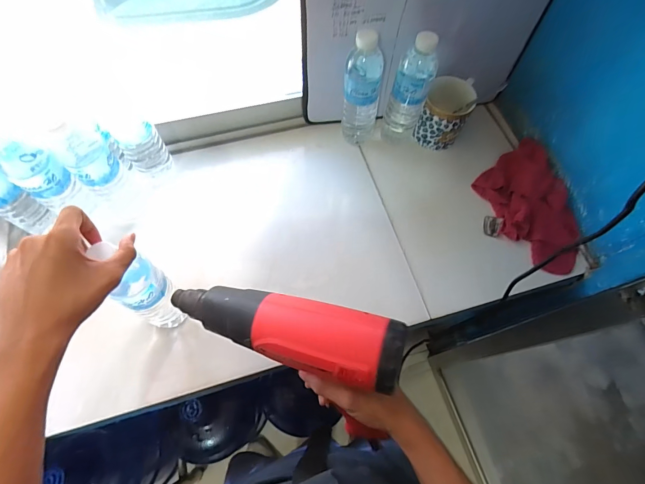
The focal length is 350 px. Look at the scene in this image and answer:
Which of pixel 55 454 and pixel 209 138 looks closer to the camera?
pixel 209 138

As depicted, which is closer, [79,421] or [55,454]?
[79,421]

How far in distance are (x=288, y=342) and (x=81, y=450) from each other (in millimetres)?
790

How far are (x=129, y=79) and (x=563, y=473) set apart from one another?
170.6 cm

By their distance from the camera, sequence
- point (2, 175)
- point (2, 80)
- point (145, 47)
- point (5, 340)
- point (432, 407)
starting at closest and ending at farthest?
point (5, 340)
point (2, 175)
point (2, 80)
point (145, 47)
point (432, 407)

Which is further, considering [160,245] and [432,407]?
[432,407]

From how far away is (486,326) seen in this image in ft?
2.951

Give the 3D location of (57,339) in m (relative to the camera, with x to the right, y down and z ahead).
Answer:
(-0.221, 0.081, 0.294)

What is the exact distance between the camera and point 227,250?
1.977ft

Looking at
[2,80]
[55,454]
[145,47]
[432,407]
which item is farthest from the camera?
[432,407]

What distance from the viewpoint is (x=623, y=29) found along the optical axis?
1.616ft

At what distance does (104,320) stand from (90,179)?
0.202m

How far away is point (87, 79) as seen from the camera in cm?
59.7

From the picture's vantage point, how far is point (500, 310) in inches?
32.99

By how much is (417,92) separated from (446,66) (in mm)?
225

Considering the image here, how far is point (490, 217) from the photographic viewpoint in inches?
24.14

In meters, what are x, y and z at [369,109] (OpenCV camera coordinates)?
(0.082, -0.232, 0.616)

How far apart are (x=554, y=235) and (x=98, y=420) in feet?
2.474

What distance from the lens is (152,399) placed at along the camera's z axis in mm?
486

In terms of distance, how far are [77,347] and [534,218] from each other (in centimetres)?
72.6

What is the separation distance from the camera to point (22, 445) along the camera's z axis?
0.875ft

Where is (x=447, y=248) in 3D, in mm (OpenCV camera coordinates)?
(212, 10, 595)

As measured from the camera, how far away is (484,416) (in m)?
1.339
